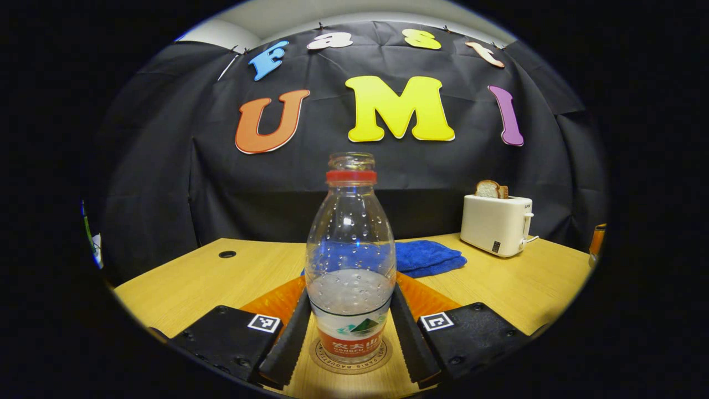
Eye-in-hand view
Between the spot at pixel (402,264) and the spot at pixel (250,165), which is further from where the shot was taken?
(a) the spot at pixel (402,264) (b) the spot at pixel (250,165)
b
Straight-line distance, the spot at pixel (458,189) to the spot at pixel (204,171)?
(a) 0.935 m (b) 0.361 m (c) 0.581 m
a
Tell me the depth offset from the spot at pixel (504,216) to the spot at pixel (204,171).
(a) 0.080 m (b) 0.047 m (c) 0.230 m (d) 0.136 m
c
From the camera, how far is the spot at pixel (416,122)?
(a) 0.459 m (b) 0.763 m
a
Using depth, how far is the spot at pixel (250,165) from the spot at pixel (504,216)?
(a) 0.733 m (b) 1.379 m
a
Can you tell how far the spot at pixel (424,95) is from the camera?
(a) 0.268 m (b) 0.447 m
b
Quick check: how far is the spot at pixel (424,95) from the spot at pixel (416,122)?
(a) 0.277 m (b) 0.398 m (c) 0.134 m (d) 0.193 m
c
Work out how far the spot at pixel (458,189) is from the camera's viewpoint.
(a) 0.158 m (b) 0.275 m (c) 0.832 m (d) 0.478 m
d
